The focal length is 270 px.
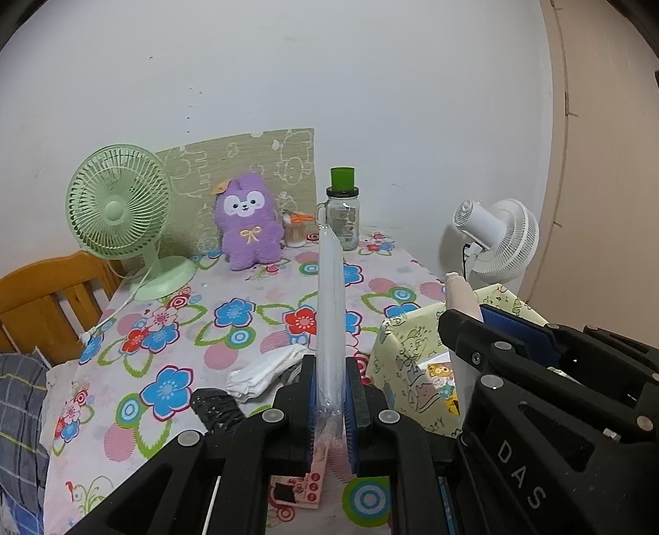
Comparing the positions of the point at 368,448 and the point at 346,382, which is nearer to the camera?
the point at 368,448

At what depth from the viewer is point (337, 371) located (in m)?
0.100

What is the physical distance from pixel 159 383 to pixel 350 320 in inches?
11.81

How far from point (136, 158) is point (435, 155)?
0.769 meters

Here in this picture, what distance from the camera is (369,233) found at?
71.5 cm

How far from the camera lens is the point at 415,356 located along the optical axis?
29.4cm

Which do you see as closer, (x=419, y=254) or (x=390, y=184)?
(x=390, y=184)

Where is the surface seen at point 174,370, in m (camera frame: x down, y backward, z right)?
(0.141, -0.321, -0.220)

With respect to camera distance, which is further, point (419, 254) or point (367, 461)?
point (419, 254)

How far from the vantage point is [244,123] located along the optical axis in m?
0.554

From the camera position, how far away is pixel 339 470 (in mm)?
209

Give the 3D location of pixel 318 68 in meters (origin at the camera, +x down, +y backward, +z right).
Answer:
(-0.492, -0.538, -0.025)

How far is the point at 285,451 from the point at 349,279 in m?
0.456

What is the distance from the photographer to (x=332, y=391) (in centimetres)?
9.4

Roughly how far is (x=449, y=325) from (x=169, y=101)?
0.688m

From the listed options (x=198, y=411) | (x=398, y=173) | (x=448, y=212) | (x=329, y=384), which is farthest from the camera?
(x=448, y=212)

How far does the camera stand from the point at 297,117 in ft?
1.924

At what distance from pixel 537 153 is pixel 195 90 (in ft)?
4.149

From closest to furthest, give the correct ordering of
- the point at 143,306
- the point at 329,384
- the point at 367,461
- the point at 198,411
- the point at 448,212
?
the point at 367,461 < the point at 329,384 < the point at 198,411 < the point at 143,306 < the point at 448,212

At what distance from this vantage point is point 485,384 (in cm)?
6.1

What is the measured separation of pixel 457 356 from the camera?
103 millimetres

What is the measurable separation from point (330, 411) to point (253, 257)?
504 mm

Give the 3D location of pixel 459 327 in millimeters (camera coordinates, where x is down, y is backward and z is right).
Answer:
(26, -109, 58)
